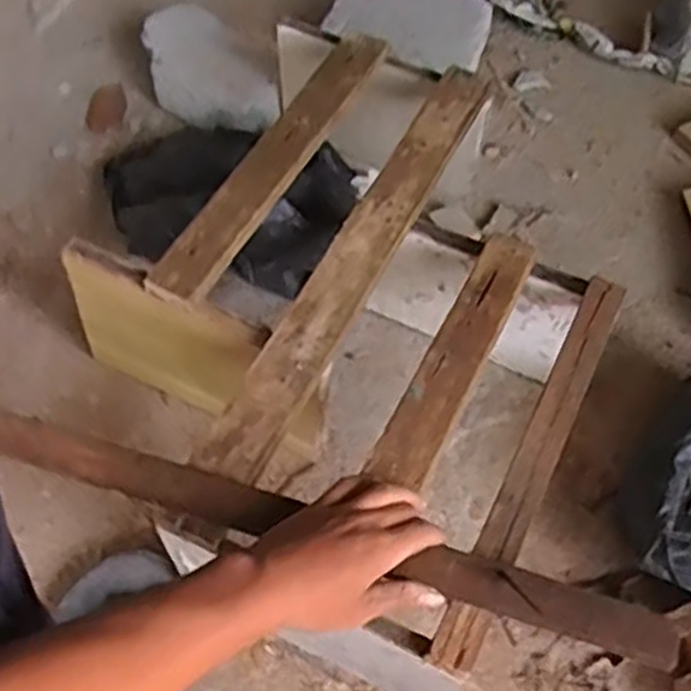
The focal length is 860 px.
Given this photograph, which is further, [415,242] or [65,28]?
[65,28]

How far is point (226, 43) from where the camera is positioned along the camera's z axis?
1.044 metres

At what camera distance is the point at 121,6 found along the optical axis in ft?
4.014

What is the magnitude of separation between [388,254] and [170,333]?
206 mm

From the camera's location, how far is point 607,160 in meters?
1.057

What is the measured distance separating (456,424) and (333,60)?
39.4 centimetres

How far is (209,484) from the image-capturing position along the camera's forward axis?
2.037 feet

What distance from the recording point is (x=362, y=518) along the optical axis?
57.2 cm

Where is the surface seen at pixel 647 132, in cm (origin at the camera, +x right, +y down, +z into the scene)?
(38.2, -26.9, 108.3)

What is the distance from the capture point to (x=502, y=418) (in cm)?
86.9

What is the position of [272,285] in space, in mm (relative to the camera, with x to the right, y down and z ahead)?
(-80, -66, 949)

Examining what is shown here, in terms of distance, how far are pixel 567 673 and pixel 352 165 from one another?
62.8cm

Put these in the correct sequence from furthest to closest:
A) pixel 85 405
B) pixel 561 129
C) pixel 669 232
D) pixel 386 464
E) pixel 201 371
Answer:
pixel 561 129, pixel 669 232, pixel 85 405, pixel 201 371, pixel 386 464

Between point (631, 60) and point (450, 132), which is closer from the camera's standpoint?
point (450, 132)

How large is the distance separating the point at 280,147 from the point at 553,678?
1.762 feet

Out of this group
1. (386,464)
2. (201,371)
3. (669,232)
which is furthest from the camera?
(669,232)

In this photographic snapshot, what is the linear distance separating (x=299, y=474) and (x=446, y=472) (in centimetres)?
14.1

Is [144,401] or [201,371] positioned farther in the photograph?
[144,401]

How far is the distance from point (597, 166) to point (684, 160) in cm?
10.6

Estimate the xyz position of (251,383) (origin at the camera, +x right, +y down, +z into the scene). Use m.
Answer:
(-0.075, 0.031, 0.687)

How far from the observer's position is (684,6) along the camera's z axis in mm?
1114

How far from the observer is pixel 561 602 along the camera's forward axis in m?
0.574

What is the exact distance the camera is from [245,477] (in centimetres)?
64.4
